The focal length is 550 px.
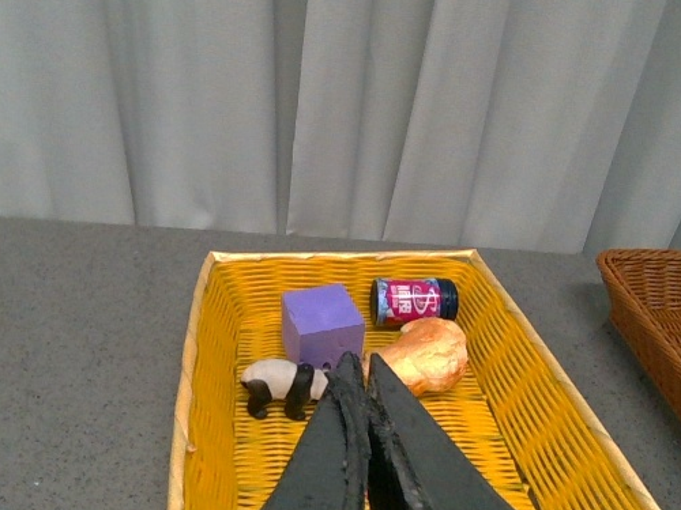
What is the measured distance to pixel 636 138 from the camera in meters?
0.682

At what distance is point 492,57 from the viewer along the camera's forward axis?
23.43 inches

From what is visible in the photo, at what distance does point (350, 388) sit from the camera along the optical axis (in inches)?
3.37

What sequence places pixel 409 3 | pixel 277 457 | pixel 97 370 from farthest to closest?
pixel 409 3 → pixel 97 370 → pixel 277 457

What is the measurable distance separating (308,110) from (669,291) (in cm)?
44.5

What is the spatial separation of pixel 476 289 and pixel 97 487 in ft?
1.250

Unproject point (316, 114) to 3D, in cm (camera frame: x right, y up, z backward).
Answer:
(-2.7, 15.4, -60.3)

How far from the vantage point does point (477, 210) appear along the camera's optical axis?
27.86 inches

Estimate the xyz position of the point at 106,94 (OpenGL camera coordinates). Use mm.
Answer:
(-263, 181, -599)

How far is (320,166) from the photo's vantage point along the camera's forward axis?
0.644 metres

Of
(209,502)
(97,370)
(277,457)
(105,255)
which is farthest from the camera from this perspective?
(105,255)

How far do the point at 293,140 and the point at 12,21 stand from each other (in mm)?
322

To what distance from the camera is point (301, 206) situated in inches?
26.62

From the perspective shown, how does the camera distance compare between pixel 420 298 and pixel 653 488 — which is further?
pixel 420 298

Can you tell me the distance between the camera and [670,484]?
42.9cm

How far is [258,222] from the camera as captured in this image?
0.695m

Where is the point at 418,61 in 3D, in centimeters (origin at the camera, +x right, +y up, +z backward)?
(8.5, 21.1, -60.7)

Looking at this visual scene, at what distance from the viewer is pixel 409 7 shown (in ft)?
1.900

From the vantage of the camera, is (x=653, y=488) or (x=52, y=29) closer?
(x=653, y=488)

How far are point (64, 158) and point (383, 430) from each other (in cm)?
66.8

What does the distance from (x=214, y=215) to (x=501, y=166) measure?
36.1 centimetres

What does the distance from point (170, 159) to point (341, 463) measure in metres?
0.636
